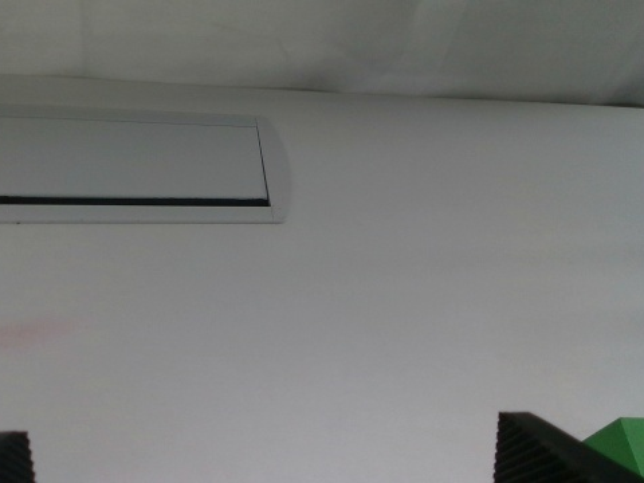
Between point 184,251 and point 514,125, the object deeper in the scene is point 514,125.
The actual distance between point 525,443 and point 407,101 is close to 509 millimetres.
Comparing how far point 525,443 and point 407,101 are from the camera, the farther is point 407,101.
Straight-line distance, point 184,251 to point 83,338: 92 millimetres.
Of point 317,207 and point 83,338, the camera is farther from point 317,207.
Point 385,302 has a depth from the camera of 439 millimetres.
